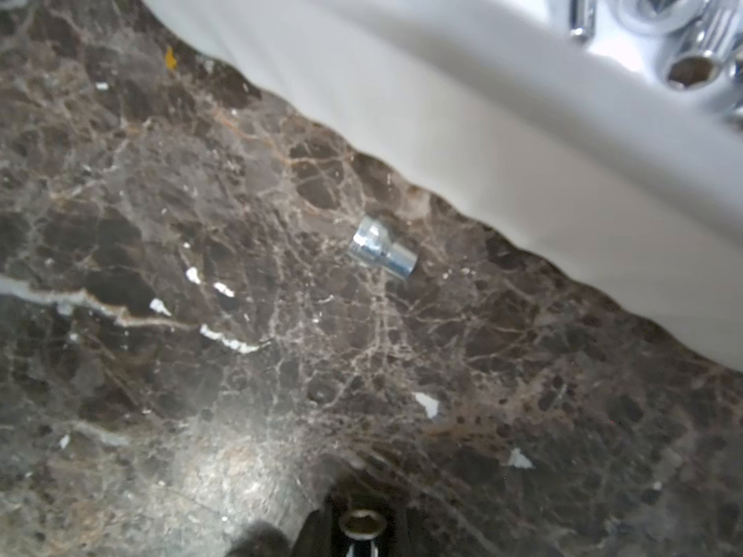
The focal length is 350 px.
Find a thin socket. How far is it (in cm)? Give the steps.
Position in the image: (696, 64)
Edges: (685, 31), (729, 56)
Span in the image = √((729 − 685)² + (56 − 31)²) = 51 px
Actual span ≈ 1.2 cm
Distance from the camera = focal length × actual span / span in the image = 350 × 1.2 / 51 = 8.2 cm
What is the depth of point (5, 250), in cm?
10.4
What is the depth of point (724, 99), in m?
0.086
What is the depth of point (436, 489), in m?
0.097
